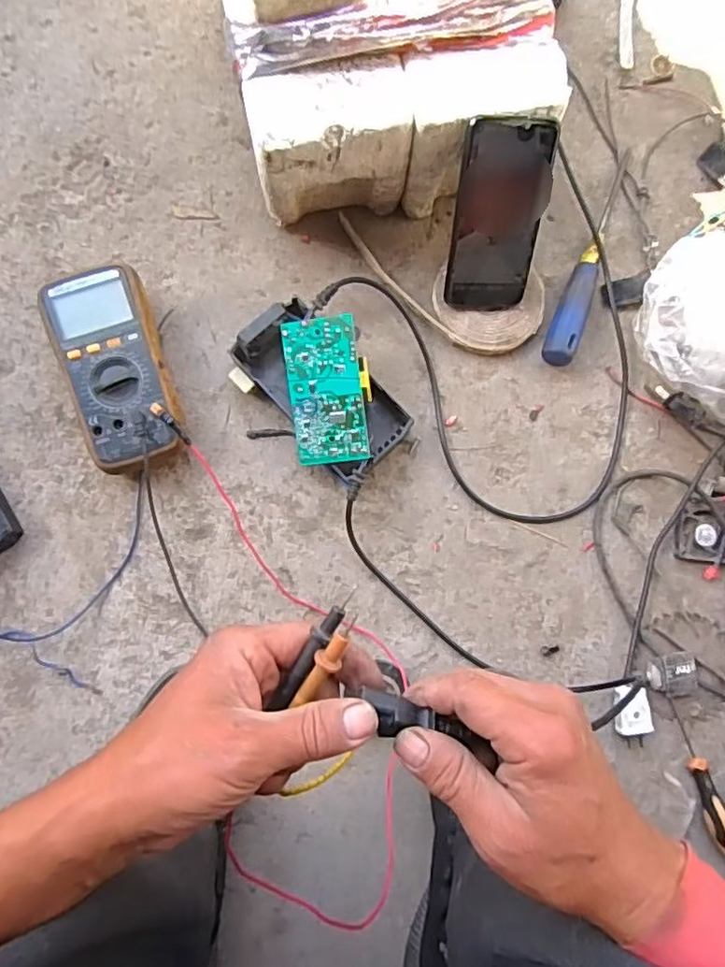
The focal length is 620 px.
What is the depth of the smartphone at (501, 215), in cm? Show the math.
Edges: (515, 119), (487, 312)
True size parallel to the image plane ≈ 17.4 cm
Size in pixels = √((515 - 487)² + (312 - 119)²) = 195 px
Depth = focal length · true size / size in pixels = 620 · 17.4 / 195 = 55.3 cm
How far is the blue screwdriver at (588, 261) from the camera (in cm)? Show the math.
Edges: (621, 170), (546, 362)
True size parallel to the image plane ≈ 20.6 cm
Size in pixels = √((621 - 546)² + (362 - 170)²) = 206 px
Depth = focal length · true size / size in pixels = 620 · 20.6 / 206 = 62.0 cm
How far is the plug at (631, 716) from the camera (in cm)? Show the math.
Edges: (630, 685), (630, 742)
True size parallel to the image plane ≈ 5.4 cm
Size in pixels = 742 - 685 = 57 px
Depth = focal length · true size / size in pixels = 620 · 5.4 / 57 = 58.7 cm
